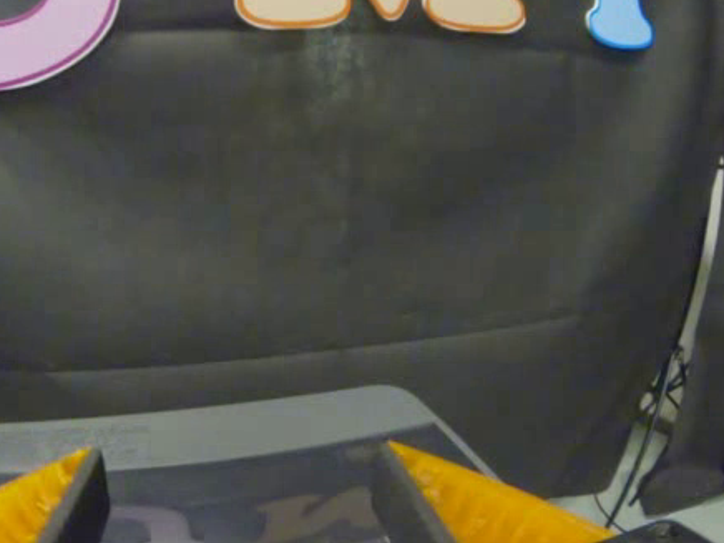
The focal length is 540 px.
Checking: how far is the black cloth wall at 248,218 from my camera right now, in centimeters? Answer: About 50 centimeters.
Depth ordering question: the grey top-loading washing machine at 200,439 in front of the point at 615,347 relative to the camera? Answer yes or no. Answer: Yes.
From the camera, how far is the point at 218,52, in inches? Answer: About 17 inches.
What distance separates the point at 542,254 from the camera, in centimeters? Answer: About 64 centimeters.
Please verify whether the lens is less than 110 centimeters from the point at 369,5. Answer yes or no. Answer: Yes.
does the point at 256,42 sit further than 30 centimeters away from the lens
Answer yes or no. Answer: Yes.
